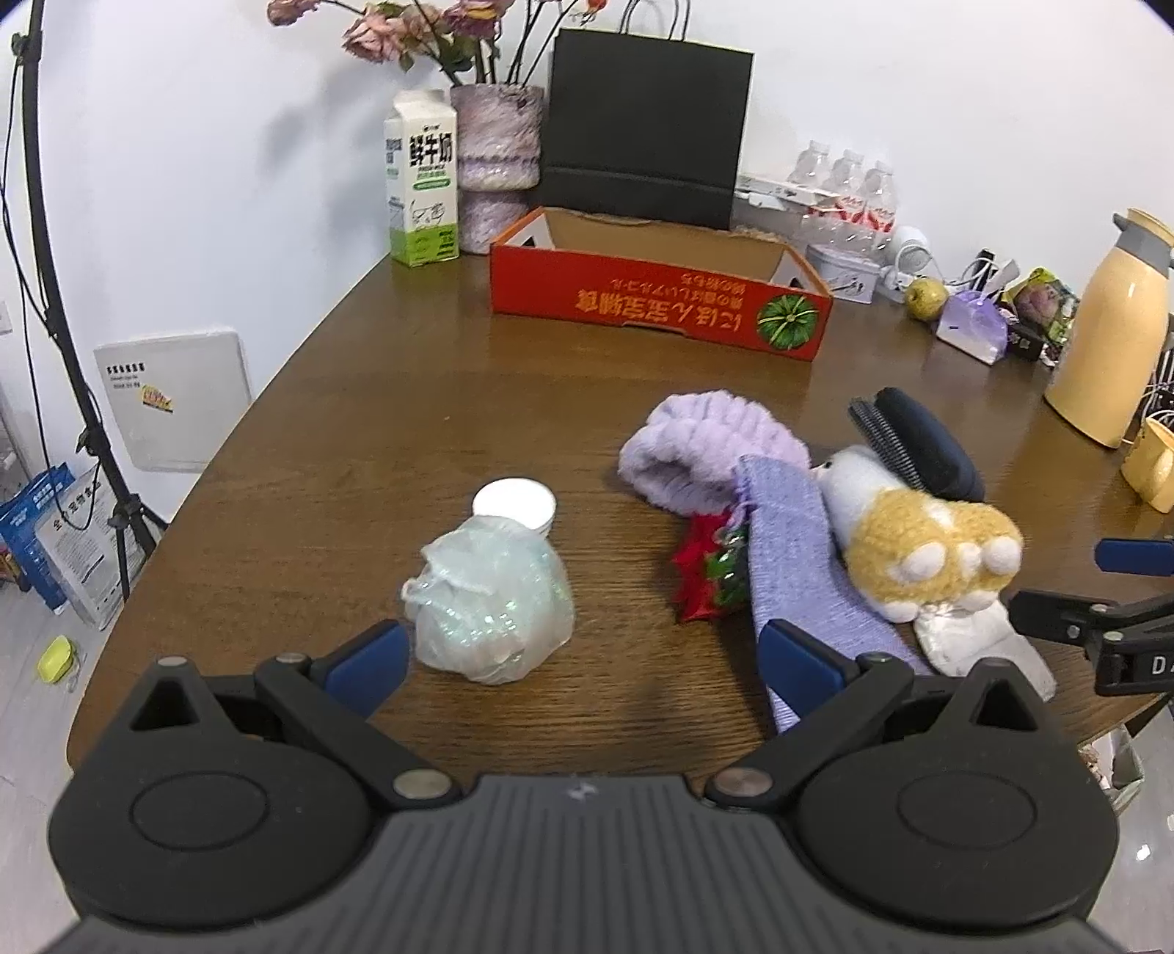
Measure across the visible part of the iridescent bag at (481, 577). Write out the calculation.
Real size ≈ 6.4 cm
Endpoints: (468, 519), (507, 681)
Size in the image = √((507 − 468)² + (681 − 519)²) = 167 px
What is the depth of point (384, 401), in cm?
37.2
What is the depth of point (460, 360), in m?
0.429
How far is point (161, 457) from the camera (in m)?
0.972
